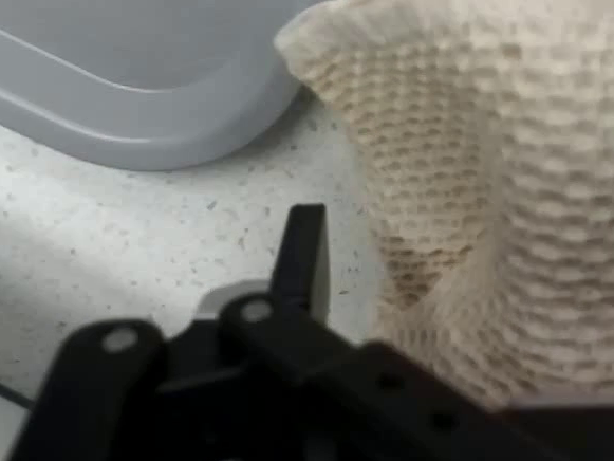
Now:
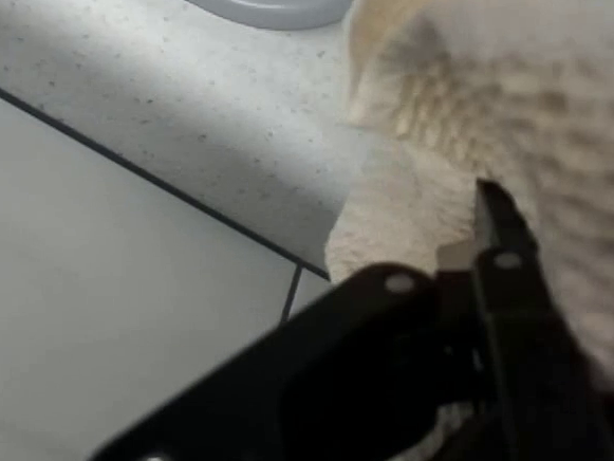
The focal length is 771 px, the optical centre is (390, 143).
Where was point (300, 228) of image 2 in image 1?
hidden
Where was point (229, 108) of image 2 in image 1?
[96, 284]
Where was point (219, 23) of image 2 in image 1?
[80, 172]
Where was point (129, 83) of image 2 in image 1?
out of view
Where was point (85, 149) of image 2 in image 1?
out of view
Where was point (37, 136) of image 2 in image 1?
out of view
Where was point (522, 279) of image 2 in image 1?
on the gripper
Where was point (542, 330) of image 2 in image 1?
on the gripper
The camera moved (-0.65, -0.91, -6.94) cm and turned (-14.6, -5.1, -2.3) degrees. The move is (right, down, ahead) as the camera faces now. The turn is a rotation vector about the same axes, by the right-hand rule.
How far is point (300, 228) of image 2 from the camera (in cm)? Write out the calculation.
Same point in image 1: hidden, so can't triangulate
Estimated depth ≈ 41.4 cm
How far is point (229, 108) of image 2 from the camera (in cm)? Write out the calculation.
Same point in image 1: (96, 284)
Lens distortion: small
Corrected for the turn = (96, 284) rotated by (14.6, 5.1, 2.3) degrees = (174, 75)
Parallax in x = 174 − 229 = -55 px
Pixels from centre = 174 − 390 = -216 px
Depth = (focal length × move right − pixels from centre × move ahead) / parallax = (771 × (-0.65) − (-216) × (-6.94)) / (-55) = (-501.15 − 1499.04) / (-55) = -2000.19 / (-55) = 36.4 cm
